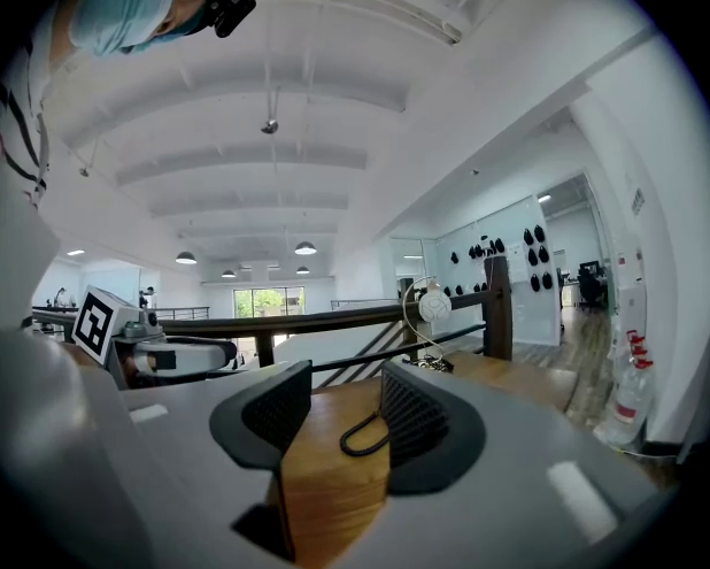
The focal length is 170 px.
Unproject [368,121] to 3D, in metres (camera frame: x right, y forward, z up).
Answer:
(0.246, 2.200, 2.674)

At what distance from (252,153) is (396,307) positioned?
3760 mm

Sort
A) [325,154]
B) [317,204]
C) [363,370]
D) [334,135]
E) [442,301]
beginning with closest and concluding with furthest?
[442,301] → [363,370] → [334,135] → [325,154] → [317,204]

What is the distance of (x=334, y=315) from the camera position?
748mm

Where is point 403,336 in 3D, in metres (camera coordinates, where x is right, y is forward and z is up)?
(0.736, 2.523, -0.779)

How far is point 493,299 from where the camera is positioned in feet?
3.801

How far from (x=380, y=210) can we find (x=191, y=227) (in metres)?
5.455

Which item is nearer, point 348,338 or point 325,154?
point 348,338

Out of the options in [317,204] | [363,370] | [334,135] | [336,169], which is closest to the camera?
[363,370]

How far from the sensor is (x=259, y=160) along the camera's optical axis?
2.573m

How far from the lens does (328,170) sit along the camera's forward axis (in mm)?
3314

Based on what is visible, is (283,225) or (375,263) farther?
(283,225)

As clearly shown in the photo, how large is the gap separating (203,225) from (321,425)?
605.3 centimetres

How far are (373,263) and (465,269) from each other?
2.098 metres

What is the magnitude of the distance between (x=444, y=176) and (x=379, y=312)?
167.3 centimetres

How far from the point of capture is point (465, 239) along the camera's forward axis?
3447 millimetres

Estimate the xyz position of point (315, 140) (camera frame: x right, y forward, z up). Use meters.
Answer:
(-0.693, 2.528, 2.590)

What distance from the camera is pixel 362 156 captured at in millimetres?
3090

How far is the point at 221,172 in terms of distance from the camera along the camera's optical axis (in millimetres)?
2623

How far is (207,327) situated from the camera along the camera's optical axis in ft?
1.778

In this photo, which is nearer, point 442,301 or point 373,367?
point 442,301

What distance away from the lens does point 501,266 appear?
47.75 inches

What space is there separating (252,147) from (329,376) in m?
4.046
